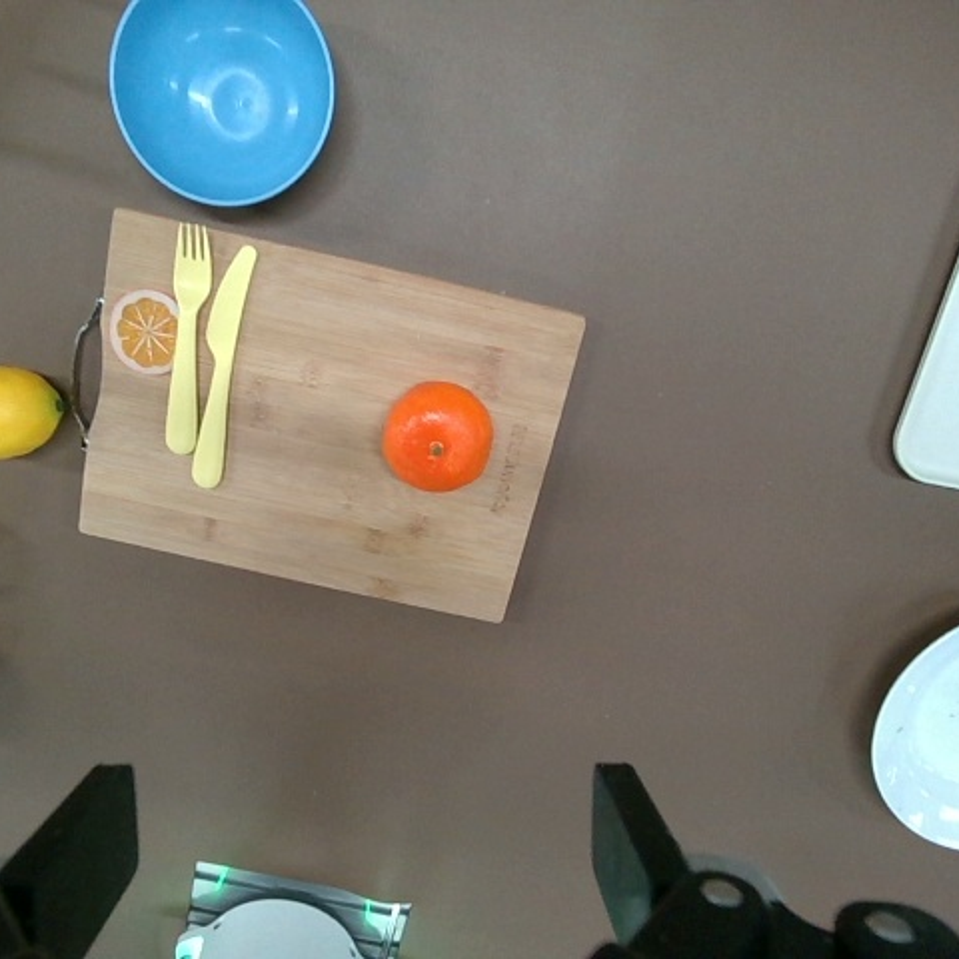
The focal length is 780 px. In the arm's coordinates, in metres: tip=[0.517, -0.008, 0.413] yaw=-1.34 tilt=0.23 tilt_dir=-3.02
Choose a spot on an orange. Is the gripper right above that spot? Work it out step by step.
Orange: at (438, 430)
Going straight down, the gripper lands at: (413, 417)
Gap right in the picture: about 0.016 m
Gap up in the picture: about -0.008 m
Picture right, in the arm's axes = (cos(yaw), sin(yaw)) = (cos(-1.34), sin(-1.34)) = (0.229, -0.973)
Picture up, in the arm's axes = (-sin(yaw), cos(yaw)) = (0.973, 0.229)
Move = gap right * picture right + gap up * picture up = 0.016 * (0.229, -0.973) + (-0.008) * (0.973, 0.229) = (-0.004, -0.017) m
New position = tip + move = (0.517, -0.008) + (-0.004, -0.017) = (0.513, -0.025) m
Length of the move = sqrt((-0.004)^2 + (-0.017)^2) = 0.017 m
Lined up (within 0.02 m)? 0.017 < 0.02, so yes
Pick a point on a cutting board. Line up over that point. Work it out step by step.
Cutting board: at (310, 508)
Going straight down, the gripper lands at: (413, 417)
Gap right in the picture: about -0.078 m
Gap up in the picture: about -0.079 m
Picture right, in the arm's axes = (cos(yaw), sin(yaw)) = (cos(-1.34), sin(-1.34)) = (0.229, -0.973)
Picture up, in the arm's axes = (-sin(yaw), cos(yaw)) = (0.973, 0.229)
Move = gap right * picture right + gap up * picture up = -0.078 * (0.229, -0.973) + (-0.079) * (0.973, 0.229) = (-0.095, 0.058) m
New position = tip + move = (0.517, -0.008) + (-0.095, 0.058) = (0.422, 0.050) m
Length of the move = sqrt((-0.095)^2 + 0.058^2) = 0.111 m
Already lined up (within 0.02 m)? 0.111 >= 0.02, so no
